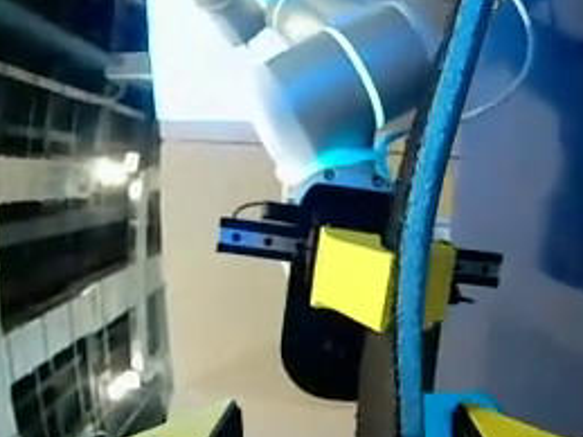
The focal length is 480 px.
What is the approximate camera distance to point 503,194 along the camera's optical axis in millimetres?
678

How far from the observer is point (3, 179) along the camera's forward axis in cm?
420.0

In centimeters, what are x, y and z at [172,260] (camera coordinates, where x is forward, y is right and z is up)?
(253.5, -65.3, -22.3)

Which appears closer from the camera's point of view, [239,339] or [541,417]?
[541,417]

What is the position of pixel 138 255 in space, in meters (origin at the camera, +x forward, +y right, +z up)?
(6.545, -2.192, -0.518)

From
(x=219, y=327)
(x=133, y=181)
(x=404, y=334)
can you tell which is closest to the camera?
(x=404, y=334)

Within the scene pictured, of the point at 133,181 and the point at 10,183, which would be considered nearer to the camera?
the point at 10,183

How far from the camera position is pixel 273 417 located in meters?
2.638

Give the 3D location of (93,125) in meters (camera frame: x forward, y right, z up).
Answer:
(5.538, -2.503, 1.159)

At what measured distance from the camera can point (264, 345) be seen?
8.555 feet

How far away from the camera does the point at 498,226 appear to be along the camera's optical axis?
26.95 inches

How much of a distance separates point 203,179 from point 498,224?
1.895 meters

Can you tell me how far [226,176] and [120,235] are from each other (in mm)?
4380

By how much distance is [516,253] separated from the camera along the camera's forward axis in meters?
0.605

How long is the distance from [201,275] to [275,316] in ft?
1.504

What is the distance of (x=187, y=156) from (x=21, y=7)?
132.36 inches

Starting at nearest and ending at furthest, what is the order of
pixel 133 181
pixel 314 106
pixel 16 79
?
1. pixel 314 106
2. pixel 16 79
3. pixel 133 181

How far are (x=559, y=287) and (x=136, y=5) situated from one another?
21.525 ft

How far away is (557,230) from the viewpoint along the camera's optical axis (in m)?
0.490

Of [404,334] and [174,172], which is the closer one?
[404,334]

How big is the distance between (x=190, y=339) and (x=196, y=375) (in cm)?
24.6

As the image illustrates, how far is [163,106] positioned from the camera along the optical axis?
204.3cm

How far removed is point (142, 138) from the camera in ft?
21.016
